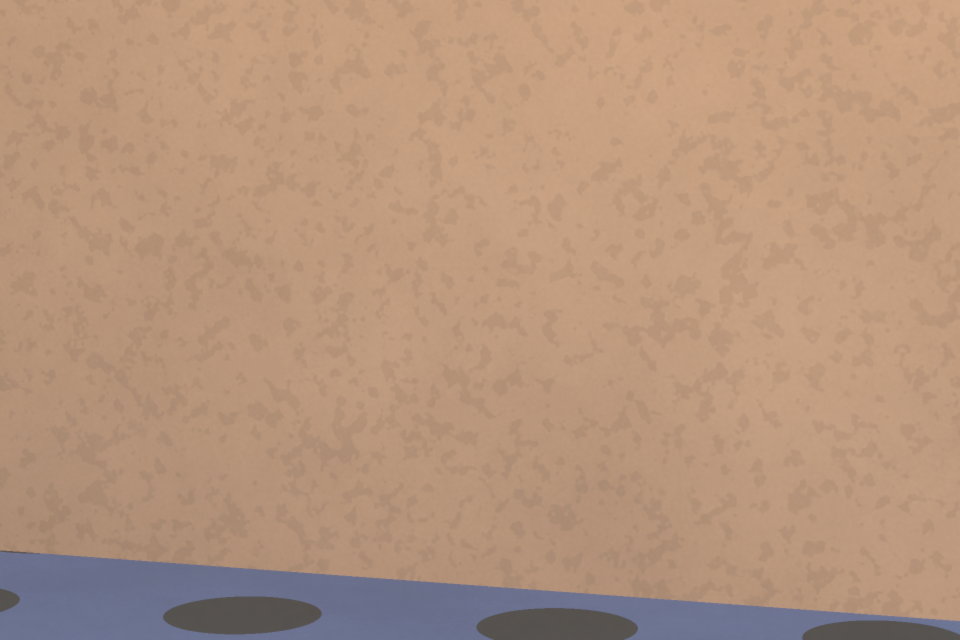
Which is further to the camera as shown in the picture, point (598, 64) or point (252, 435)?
point (252, 435)

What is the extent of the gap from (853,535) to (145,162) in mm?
151

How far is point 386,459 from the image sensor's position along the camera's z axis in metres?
0.45

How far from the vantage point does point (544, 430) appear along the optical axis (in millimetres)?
436

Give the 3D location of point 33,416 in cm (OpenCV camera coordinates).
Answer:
(-8.8, 1.9, 46.8)

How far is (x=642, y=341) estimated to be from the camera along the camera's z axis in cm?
42.8

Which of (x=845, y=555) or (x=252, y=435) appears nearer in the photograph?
(x=845, y=555)

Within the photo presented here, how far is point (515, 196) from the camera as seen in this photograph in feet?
1.42

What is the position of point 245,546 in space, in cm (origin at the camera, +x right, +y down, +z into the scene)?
(-4.5, 4.4, 45.7)

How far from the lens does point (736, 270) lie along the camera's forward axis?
42.2cm

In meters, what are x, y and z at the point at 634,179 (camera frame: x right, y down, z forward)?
(0.028, -0.025, 0.425)

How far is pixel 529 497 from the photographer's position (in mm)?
438

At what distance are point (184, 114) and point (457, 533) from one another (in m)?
0.10

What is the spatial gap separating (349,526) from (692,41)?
11.3 cm

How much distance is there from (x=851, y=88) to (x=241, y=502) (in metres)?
0.14

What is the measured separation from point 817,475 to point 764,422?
1.3 centimetres

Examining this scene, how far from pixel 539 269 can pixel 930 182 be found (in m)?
0.07

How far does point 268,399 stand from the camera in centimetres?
45.2

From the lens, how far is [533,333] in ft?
1.43

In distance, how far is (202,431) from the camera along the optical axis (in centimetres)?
45.7
